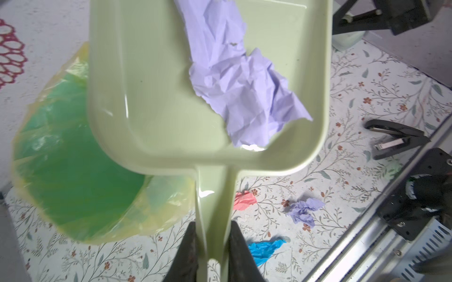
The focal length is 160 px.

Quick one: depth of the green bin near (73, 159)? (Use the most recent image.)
9 inches
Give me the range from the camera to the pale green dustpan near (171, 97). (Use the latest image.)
4 inches
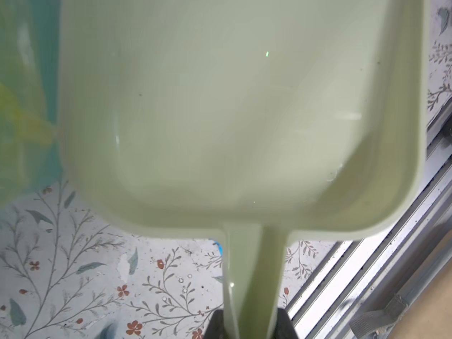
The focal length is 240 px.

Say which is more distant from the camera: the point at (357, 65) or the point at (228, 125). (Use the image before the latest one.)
the point at (357, 65)
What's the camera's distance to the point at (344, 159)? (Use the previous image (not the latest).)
15 inches
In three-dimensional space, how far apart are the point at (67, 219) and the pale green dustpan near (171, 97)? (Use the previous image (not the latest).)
8 inches
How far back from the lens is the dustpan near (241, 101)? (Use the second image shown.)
4 inches
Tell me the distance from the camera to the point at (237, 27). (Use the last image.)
4 inches
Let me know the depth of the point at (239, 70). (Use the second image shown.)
4 inches
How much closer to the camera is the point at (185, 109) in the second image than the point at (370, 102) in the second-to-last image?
12 inches
